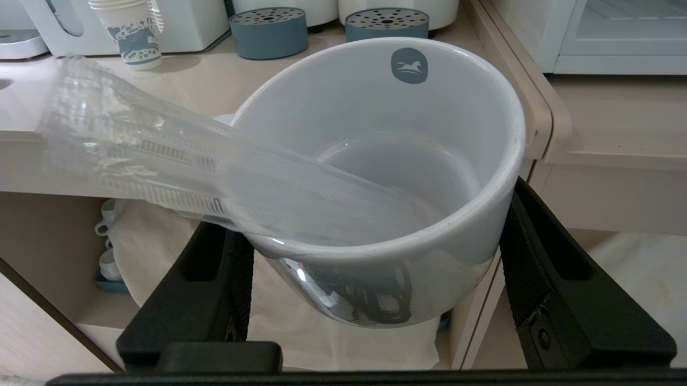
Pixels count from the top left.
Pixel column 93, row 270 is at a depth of 805 millimetres.
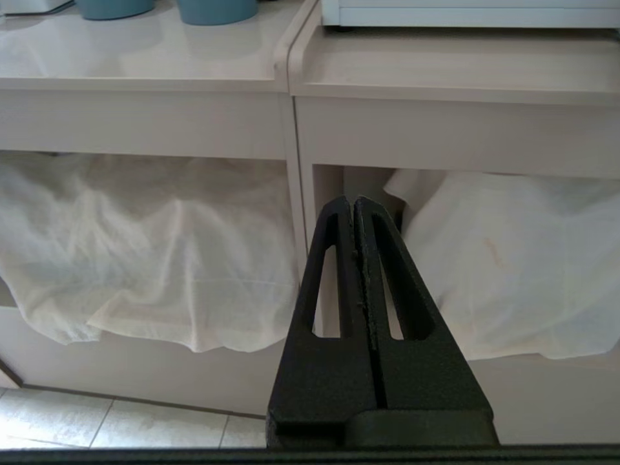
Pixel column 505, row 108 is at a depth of 423 millimetres.
